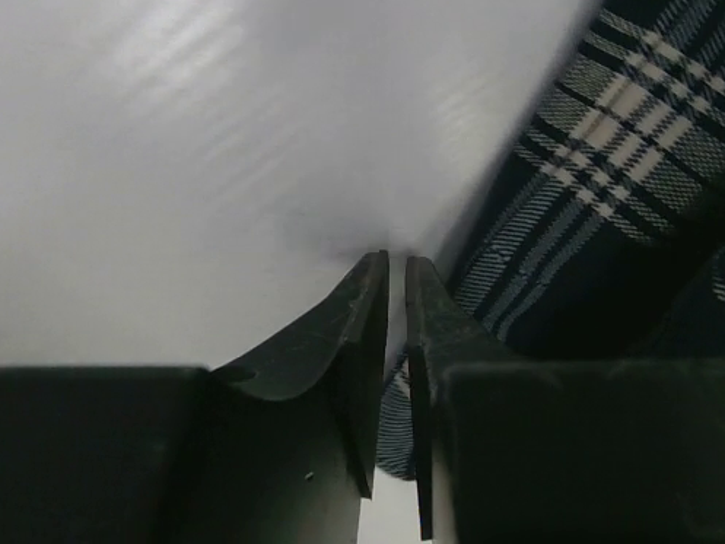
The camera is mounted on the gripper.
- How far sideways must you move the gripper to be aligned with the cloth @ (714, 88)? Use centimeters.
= right by 7.0
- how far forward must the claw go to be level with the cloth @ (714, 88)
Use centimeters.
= 1.5
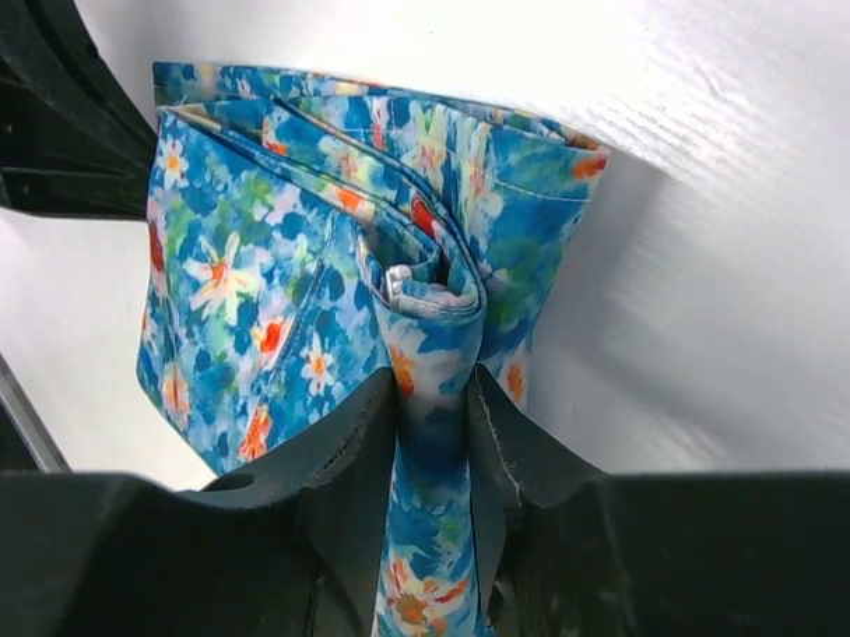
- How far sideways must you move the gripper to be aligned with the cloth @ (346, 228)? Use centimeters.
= left by 2.7
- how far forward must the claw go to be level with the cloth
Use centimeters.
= 4.6
